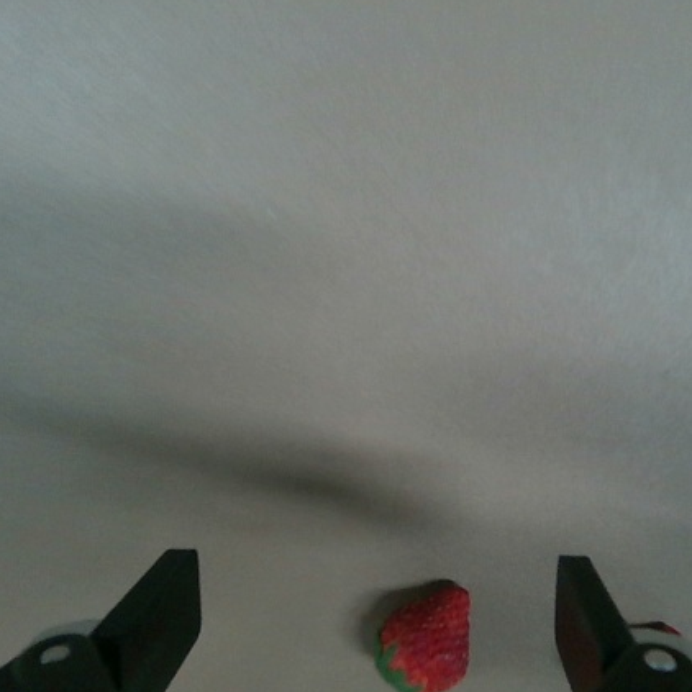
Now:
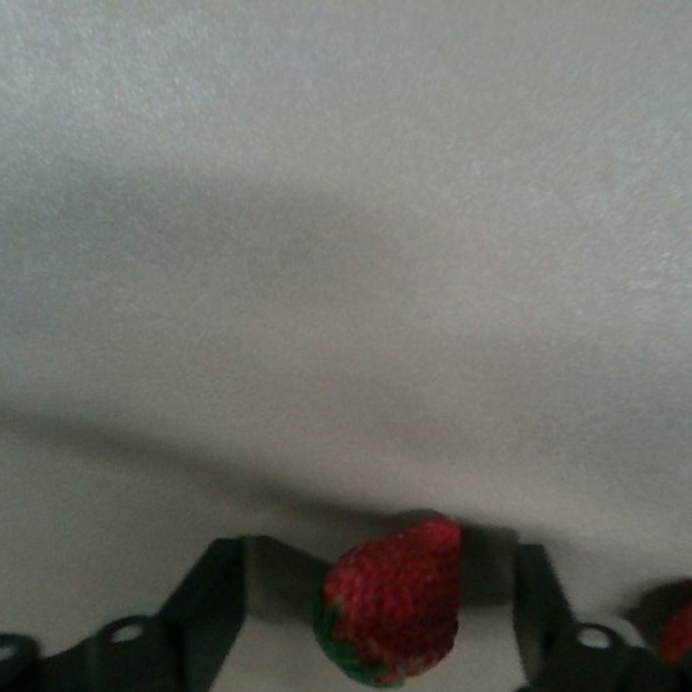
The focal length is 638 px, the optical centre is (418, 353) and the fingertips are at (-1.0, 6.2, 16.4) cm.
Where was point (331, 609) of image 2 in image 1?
[388, 648]
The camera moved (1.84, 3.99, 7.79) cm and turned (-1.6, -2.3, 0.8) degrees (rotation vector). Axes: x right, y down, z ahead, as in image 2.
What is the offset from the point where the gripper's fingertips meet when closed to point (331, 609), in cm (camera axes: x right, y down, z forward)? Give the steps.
Same point in image 1: (388, 648)
Lens distortion: small
Without the rotation = (388, 648) rotated by (1.6, 2.3, -0.8) degrees = (418, 627)
Disparity in x = 418 - 331 = 87 px
Pixels from centre = 418 - 418 = 0 px
Depth = (focal length * move right - pixels from centre * move ahead) / disparity = (638 * 1.84 - 0 * 7.79) / 87 = (1173.92 - 0) / 87 = 1173.92 / 87 = 13.5 cm
Right of the camera = (x - centre x) * depth / focal length = (331 - 418) * 13.5 / 638 = -1.8 cm
Down from the camera = (y - centre y) * depth / focal length = (609 - 353) * 13.5 / 638 = 5.4 cm
Offset = (right, down, depth) - fingertips = (-1.8, 5.4, 13.5) - (-1.0, 6.2, 16.4) = (-0.8, -0.8, -2.9) cm
Would closing now pinch that exact spot? maybe
